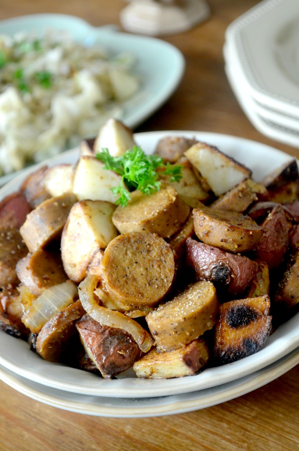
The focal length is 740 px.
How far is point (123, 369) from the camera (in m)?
0.331
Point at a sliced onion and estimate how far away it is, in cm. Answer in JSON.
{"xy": [111, 315], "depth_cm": 33.2}
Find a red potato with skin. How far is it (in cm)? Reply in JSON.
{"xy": [221, 267], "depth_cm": 33.1}
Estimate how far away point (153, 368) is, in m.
0.322
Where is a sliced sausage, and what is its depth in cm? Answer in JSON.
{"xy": [137, 269], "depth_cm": 33.6}
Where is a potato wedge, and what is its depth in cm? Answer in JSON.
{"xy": [85, 235], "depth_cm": 35.1}
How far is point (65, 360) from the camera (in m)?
0.349
